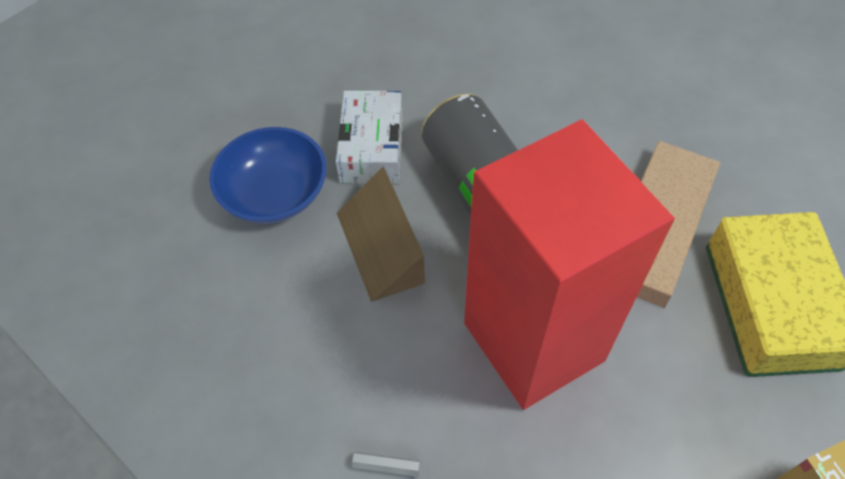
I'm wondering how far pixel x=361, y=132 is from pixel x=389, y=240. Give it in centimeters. around 9.4 cm
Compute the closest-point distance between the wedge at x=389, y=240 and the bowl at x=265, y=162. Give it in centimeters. around 1.9 cm
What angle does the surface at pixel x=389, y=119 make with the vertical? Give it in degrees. around 90°
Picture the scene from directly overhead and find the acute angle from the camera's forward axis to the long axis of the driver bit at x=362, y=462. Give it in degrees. around 80°
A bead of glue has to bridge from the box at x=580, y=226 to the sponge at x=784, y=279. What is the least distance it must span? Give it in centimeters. around 8.5 cm
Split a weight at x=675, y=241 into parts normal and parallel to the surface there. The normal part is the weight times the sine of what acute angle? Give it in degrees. around 90°
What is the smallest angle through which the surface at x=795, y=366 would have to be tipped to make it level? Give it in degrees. around 89°
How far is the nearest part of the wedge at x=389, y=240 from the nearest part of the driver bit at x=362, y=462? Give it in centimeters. around 10.2 cm
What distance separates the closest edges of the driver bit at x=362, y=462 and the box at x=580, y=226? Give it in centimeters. around 7.0 cm
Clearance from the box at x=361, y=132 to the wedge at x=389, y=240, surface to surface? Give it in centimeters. around 1.1 cm
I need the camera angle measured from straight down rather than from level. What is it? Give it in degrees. around 32°
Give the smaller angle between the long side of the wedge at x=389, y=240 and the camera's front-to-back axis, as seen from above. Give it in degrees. around 19°
